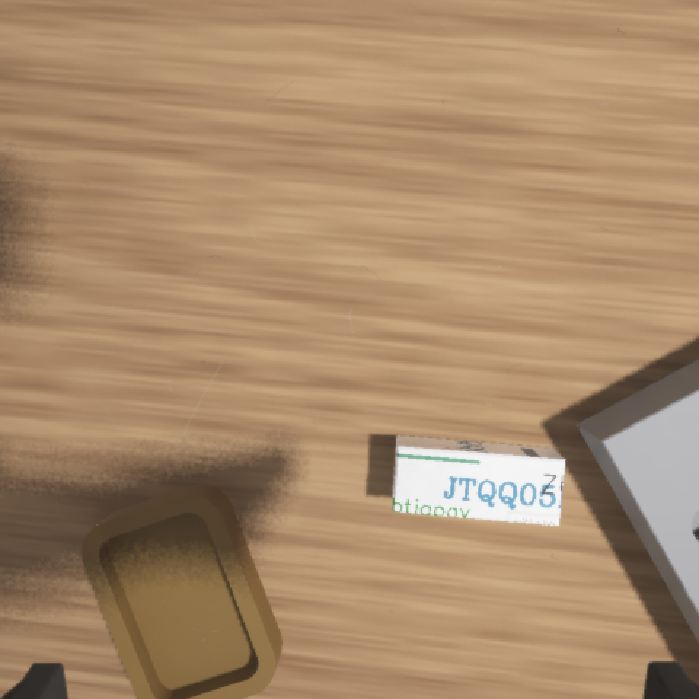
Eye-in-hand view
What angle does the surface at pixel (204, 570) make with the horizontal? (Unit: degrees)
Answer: 0°
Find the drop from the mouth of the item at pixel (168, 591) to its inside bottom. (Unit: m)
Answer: 0.008 m
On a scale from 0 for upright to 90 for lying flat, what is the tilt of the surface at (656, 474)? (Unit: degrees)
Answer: 90°
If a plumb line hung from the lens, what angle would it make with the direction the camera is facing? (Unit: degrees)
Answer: 6°
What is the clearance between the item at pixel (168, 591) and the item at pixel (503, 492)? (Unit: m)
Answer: 0.062 m
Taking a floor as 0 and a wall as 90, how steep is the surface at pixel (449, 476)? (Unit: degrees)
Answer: 0°
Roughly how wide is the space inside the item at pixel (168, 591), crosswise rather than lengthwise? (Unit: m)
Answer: 0.045 m
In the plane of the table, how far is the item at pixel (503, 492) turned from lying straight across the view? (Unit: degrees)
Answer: 4°
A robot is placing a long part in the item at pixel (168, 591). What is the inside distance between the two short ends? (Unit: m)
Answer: 0.069 m
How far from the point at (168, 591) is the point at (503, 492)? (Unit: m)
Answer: 0.137 m
